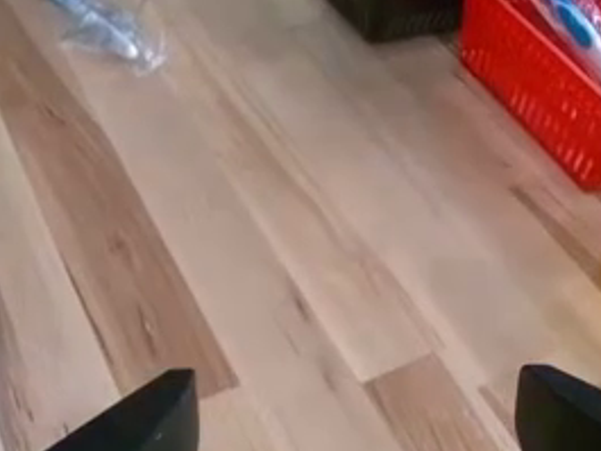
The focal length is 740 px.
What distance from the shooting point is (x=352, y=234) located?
34.8 cm

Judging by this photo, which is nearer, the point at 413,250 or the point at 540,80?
the point at 413,250

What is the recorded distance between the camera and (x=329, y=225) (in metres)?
0.350

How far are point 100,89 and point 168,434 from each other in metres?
0.334

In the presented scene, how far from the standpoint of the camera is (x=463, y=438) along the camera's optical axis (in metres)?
0.282

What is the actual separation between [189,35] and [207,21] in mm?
20

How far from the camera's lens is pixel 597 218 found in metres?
0.381

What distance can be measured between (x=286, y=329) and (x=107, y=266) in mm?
82

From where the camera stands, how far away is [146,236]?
1.078 ft

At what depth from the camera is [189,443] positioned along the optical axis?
0.315 ft

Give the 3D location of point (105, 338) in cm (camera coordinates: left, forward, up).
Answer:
(7.8, 29.0, -4.5)

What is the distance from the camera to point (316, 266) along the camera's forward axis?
1.089ft

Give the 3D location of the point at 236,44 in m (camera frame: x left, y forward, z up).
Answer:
(0.037, 0.439, 0.106)

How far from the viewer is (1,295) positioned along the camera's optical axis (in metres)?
0.296

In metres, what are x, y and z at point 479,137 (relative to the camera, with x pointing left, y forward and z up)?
(-0.100, 0.412, 0.049)

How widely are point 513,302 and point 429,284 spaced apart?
3.9 cm

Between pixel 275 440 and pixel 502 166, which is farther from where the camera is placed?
pixel 502 166

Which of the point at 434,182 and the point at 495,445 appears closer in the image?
the point at 495,445

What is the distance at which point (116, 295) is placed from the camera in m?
0.304

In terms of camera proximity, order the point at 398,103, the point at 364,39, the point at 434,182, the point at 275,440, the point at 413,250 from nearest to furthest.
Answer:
the point at 275,440 < the point at 413,250 < the point at 434,182 < the point at 398,103 < the point at 364,39

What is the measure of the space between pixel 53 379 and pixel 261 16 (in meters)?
0.274

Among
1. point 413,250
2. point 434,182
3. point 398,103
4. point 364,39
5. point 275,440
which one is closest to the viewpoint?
point 275,440

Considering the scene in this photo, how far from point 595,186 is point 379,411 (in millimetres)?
187
